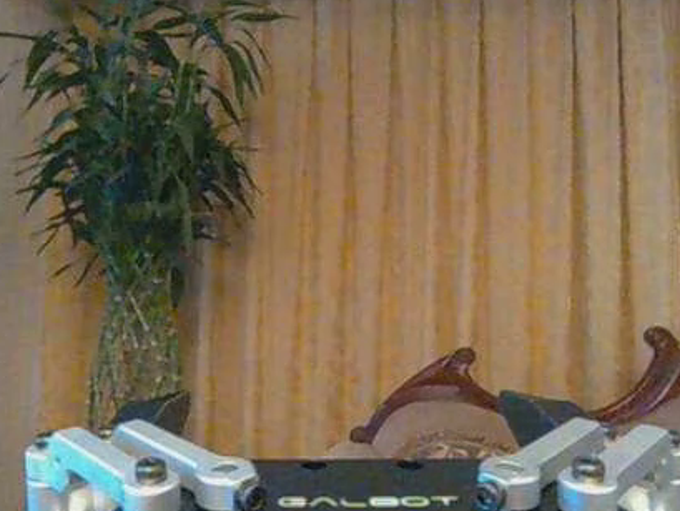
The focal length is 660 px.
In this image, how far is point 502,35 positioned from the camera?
2.578 meters

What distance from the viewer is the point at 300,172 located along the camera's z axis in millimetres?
2687

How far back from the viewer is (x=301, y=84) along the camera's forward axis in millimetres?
2708

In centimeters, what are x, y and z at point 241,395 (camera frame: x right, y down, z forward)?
(-40.2, 57.1, 266.6)

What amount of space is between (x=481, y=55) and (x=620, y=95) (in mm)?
542

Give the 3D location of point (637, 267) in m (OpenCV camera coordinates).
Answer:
(1.083, 0.042, 2.420)

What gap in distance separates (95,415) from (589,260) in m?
1.803

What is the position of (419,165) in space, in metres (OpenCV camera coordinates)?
(0.314, -0.356, 2.606)

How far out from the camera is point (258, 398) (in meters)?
2.661

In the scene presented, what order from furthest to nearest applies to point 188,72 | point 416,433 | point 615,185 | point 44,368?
1. point 44,368
2. point 615,185
3. point 188,72
4. point 416,433

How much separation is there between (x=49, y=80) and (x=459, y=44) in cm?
153.9

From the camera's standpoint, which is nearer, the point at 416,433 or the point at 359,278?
the point at 416,433

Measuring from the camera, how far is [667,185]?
7.892 ft

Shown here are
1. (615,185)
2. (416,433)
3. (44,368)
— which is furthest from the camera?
(44,368)

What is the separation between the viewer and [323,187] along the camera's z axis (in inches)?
105.07

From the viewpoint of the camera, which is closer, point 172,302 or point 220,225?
point 172,302

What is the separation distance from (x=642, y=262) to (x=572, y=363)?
0.448 meters

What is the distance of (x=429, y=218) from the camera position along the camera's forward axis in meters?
2.573

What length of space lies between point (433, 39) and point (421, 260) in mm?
889

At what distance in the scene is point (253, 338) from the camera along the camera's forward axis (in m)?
2.675

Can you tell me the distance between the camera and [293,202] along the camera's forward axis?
2684mm

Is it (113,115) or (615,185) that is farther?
(615,185)

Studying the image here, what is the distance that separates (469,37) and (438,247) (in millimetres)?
841
